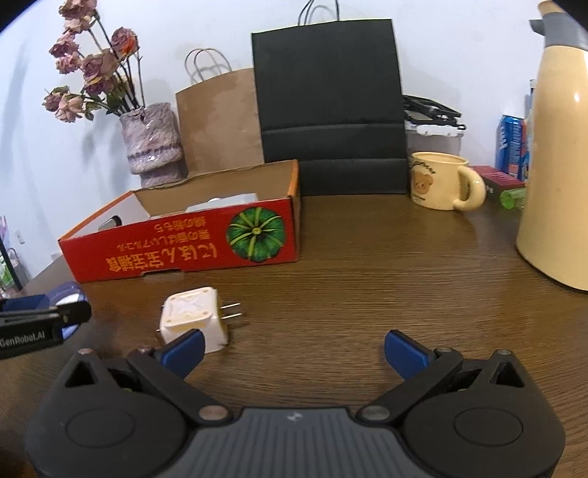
The red box at pixel <183, 249> vs the bear mug at pixel <439, 182>: is the first one farther from the camera?
No.

Estimate how far the round wooden table at pixel <387, 265> lies from the bear mug at pixel <439, 182> in the physical scene. A rough figure will do.
19 centimetres.

Looking at this photo, what's the depth of the round wooden table at pixel <387, 265>? A rough figure will do.
26 centimetres.

So which is further, point <405, 212> or point <495, 296>?
Point <405, 212>.

Which is nearest the camera out of point <454, 371> and point <344, 133>?
Point <454, 371>.

Estimate how far from the lens point <176, 164> is. A rough figure will do.
59 centimetres.

